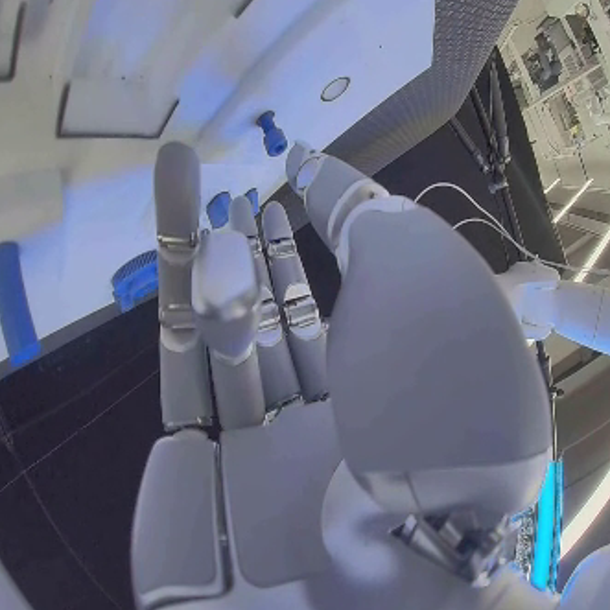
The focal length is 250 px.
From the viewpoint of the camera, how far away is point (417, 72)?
17.5 cm

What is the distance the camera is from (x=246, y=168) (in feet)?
0.598

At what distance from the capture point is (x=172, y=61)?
54 millimetres

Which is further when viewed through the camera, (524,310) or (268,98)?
(524,310)

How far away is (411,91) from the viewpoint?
0.697 feet

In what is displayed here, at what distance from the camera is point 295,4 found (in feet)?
0.223

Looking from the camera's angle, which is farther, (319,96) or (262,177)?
(262,177)

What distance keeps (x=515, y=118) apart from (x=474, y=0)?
1.295 m

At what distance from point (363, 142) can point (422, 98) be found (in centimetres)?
9.9

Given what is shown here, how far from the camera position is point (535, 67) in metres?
1.592

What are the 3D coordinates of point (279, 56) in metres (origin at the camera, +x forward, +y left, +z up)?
(0.090, 0.016, 0.090)

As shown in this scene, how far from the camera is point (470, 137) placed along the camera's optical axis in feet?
1.639

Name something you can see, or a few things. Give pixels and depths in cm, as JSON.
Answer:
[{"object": "blue peg", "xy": [268, 133], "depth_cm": 12.6}]

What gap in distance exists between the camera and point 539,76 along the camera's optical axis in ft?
5.246

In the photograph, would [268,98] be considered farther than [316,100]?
No

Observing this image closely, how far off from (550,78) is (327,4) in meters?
3.909

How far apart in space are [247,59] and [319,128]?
11.7 centimetres

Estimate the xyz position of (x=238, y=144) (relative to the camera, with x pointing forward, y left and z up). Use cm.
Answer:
(14.4, 4.6, 8.1)
